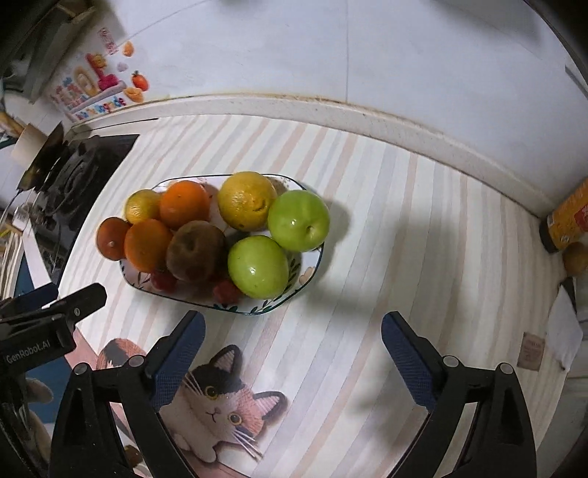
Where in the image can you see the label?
(531, 349)

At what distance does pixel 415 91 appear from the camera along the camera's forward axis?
20.0 centimetres

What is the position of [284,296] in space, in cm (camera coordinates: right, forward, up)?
(-0.7, 20.3, -4.2)

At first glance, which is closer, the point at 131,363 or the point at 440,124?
the point at 131,363

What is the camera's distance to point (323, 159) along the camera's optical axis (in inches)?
11.34

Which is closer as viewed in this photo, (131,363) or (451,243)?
(131,363)

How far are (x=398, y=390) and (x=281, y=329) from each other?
5.46 inches

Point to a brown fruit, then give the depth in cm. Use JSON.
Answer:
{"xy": [196, 250], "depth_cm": 19.1}

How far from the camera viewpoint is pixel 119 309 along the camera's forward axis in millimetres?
247

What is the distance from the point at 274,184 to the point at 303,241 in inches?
3.77

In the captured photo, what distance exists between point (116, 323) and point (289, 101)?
413mm

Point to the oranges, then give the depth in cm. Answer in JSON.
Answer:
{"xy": [147, 245], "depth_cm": 20.7}

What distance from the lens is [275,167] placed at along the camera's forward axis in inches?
11.53

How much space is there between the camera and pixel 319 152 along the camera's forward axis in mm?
294

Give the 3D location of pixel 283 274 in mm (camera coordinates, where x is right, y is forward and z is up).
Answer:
(-7, 191, -21)

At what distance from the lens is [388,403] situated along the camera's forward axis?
17.6 centimetres

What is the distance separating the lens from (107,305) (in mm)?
252

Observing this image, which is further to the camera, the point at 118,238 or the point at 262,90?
the point at 262,90

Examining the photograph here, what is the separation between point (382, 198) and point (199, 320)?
0.24 meters

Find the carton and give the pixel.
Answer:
(568, 221)

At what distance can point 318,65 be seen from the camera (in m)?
0.22

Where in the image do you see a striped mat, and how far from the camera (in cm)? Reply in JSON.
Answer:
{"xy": [386, 235], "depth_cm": 24.0}

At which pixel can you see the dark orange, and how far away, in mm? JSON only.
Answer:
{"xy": [110, 237], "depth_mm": 202}
